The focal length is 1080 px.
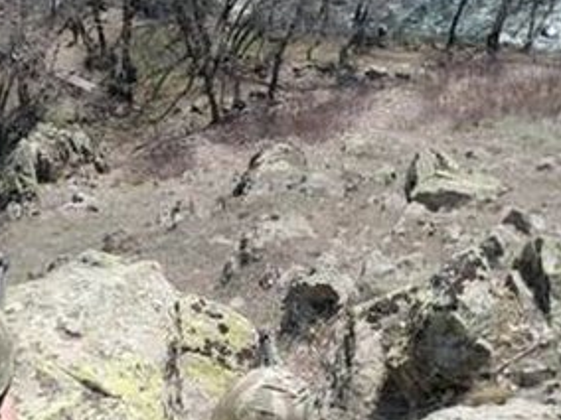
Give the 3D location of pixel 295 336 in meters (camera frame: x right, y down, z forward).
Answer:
(0.17, 1.49, 12.75)

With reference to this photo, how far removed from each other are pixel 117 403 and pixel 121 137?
29350 mm

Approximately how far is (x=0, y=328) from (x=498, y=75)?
32622 mm

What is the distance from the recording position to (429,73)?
36842 mm

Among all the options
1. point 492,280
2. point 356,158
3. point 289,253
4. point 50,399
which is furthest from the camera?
point 356,158

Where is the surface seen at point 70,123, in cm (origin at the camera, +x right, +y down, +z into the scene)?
(-660, -273, 3338)

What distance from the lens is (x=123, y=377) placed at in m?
5.52

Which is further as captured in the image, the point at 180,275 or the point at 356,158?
the point at 356,158

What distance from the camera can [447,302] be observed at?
30.8 feet

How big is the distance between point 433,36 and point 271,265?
28.2m

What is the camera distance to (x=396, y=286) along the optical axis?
1235 centimetres

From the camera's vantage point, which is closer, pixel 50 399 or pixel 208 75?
pixel 50 399

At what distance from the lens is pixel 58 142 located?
28.7 metres

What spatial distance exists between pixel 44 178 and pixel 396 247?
14.0 meters

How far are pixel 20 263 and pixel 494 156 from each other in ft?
33.9

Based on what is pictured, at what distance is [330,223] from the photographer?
724 inches

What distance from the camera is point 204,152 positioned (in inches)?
1197

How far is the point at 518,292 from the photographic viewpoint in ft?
33.1

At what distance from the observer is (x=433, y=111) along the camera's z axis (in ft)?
101

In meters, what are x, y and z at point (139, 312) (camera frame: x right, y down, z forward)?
(-0.85, 0.62, 6.41)

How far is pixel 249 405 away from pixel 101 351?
1.30 meters

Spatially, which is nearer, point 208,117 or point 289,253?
point 289,253

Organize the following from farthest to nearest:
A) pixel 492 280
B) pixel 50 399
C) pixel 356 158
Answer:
pixel 356 158 > pixel 492 280 > pixel 50 399
